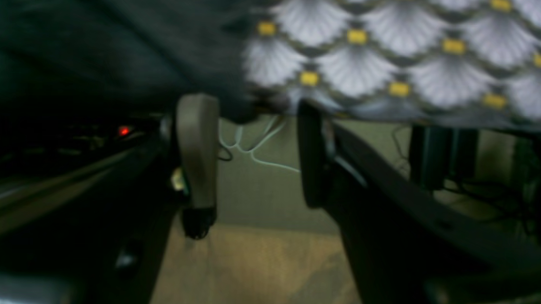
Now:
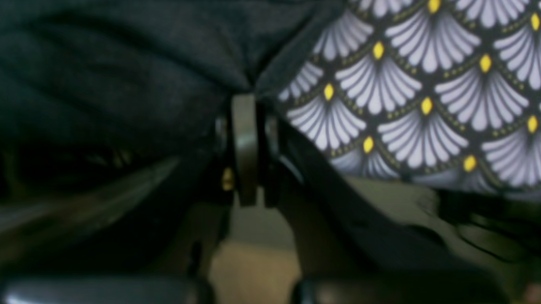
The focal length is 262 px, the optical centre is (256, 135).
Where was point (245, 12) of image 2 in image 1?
out of view
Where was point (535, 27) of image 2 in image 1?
out of view
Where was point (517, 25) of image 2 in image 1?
out of view
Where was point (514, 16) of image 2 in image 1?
out of view
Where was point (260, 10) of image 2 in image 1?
out of view
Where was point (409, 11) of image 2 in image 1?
out of view
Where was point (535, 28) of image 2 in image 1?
out of view
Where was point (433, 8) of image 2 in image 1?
out of view
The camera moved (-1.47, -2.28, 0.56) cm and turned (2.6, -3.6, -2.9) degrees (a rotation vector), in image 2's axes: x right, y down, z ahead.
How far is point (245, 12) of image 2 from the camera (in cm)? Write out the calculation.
In image 1: out of view, so can't triangulate
Estimated depth ≈ 10.5 cm
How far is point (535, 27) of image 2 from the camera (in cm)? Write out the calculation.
In image 1: out of view, so can't triangulate
Estimated depth ≈ 9.6 cm
